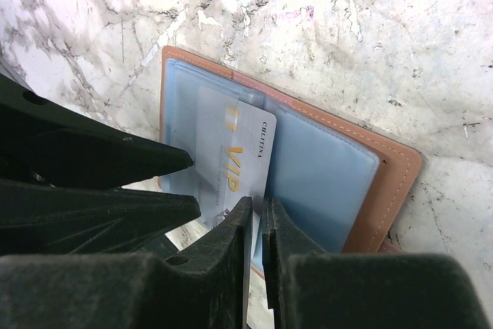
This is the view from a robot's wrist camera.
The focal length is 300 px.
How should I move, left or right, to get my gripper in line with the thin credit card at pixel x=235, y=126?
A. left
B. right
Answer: A
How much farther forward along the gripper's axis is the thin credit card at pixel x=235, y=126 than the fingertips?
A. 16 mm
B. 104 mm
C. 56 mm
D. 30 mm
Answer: D
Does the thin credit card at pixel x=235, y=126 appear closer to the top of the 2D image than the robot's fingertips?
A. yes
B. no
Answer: A
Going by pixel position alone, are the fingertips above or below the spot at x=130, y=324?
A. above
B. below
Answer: A
